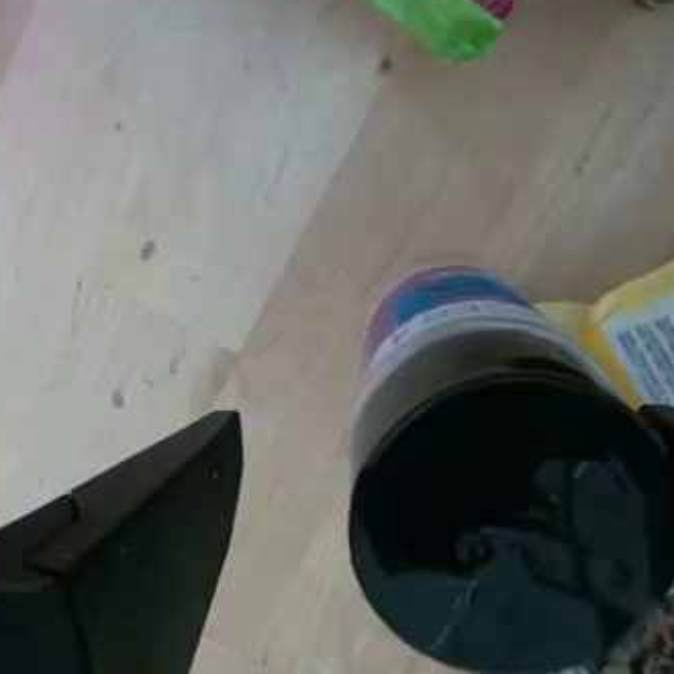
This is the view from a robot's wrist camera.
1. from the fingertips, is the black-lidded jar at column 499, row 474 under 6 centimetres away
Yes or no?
Yes.
